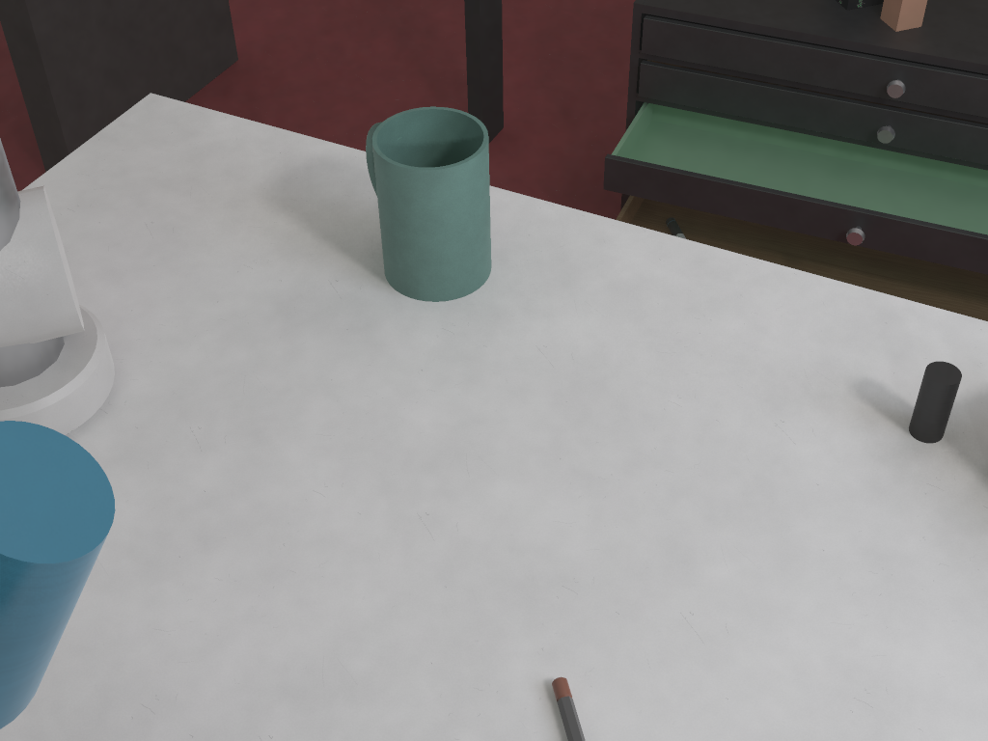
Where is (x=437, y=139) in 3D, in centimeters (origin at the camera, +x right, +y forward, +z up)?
(-3.8, 87.3, 15.7)

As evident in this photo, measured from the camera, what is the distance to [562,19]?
9.671 feet

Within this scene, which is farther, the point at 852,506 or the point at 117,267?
the point at 117,267

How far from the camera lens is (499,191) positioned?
3.188 feet

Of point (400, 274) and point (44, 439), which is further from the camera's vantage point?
point (400, 274)

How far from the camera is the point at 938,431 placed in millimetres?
765

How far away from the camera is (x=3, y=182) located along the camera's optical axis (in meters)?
0.706

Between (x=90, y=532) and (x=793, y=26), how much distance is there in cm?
183.2

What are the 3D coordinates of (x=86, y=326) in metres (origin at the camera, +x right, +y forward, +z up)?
(-0.257, 0.810, 0.028)

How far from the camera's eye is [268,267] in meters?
0.908

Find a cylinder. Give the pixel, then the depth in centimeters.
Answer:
(935, 401), 74.9 centimeters

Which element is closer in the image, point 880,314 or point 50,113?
point 880,314

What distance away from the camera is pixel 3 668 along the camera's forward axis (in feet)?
1.376

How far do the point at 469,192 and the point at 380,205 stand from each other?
0.209 feet

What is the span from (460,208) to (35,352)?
277 millimetres

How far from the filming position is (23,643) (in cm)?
41.6

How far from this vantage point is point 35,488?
16.02 inches

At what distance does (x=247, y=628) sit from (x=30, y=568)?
30.0 centimetres
